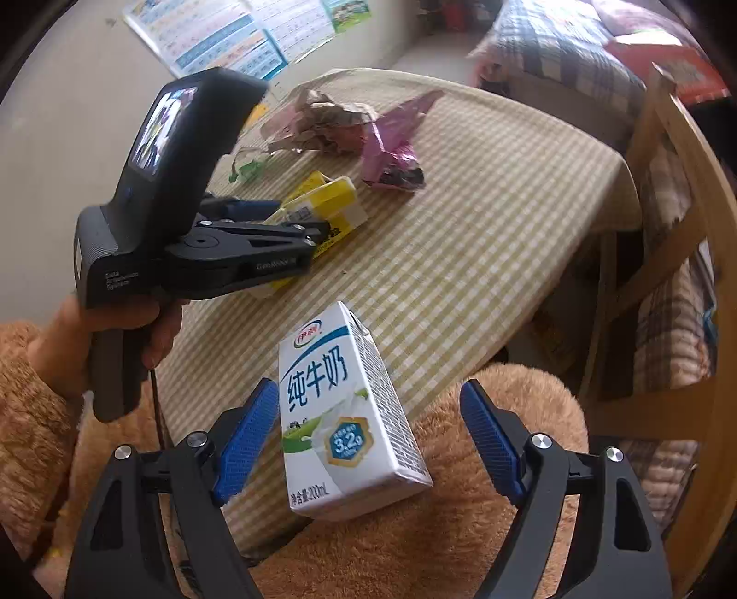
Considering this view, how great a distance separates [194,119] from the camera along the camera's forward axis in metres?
0.074

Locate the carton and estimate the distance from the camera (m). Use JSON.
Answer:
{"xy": [343, 415], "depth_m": 0.115}

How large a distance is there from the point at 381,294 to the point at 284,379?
93 millimetres

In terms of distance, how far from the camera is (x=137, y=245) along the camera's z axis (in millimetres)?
80

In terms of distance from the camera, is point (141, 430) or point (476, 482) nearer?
point (476, 482)

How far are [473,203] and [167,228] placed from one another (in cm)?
20.9

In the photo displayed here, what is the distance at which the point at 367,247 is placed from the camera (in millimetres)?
223

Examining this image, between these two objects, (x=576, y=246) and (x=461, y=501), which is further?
(x=576, y=246)

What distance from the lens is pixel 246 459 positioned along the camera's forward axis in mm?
77

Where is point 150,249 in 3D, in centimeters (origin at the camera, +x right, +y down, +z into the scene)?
(-8.7, -2.4, 8.6)

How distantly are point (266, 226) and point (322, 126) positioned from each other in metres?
0.166

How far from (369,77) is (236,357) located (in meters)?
0.451

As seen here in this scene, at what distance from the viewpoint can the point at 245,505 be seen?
17.6cm

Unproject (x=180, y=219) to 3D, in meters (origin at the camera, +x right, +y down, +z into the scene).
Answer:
(-0.078, -0.038, 0.094)

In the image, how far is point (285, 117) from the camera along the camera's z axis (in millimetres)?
292

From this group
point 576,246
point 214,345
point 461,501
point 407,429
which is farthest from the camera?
point 214,345

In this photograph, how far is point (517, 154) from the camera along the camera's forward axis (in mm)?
209

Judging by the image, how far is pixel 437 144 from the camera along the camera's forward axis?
0.795 ft
